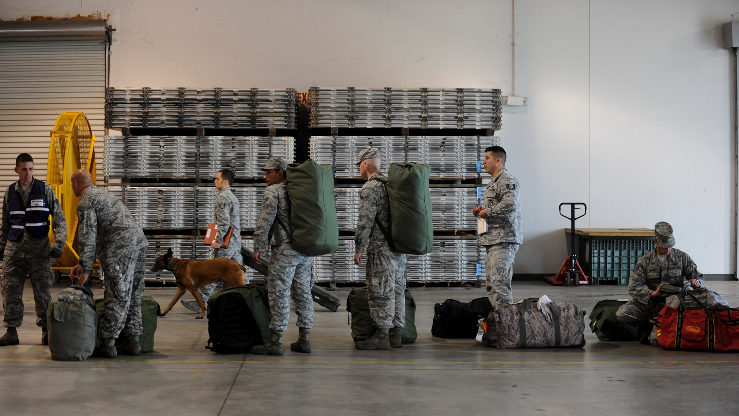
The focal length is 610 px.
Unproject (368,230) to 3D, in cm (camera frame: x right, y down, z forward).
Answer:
(-1, 22, 605)

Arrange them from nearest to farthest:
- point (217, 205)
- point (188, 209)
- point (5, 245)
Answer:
point (5, 245)
point (217, 205)
point (188, 209)

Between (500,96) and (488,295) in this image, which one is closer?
(488,295)

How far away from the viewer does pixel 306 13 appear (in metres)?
11.9

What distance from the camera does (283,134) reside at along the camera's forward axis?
39.1 feet

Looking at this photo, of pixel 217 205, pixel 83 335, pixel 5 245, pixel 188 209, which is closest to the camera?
pixel 83 335

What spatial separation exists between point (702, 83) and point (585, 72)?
7.88ft

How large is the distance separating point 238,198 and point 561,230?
21.0 ft

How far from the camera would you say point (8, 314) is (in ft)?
20.9

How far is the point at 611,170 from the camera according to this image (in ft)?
40.6

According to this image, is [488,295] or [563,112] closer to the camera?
[488,295]

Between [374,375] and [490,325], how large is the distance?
165cm

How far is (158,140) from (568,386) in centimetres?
840

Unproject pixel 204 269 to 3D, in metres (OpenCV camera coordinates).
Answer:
(-2.09, 0.78, 7.76)

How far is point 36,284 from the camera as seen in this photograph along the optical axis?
655 centimetres

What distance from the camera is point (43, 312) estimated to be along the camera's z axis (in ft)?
21.3

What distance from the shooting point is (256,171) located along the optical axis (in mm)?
10855

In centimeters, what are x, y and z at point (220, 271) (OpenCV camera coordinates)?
(-189, 81, 774)

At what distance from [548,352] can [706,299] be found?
164cm

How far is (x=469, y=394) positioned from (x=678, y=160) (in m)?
9.71

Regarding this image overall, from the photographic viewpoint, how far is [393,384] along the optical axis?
5.00 m

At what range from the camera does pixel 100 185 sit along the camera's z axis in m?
12.1

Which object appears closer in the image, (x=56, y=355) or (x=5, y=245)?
(x=56, y=355)
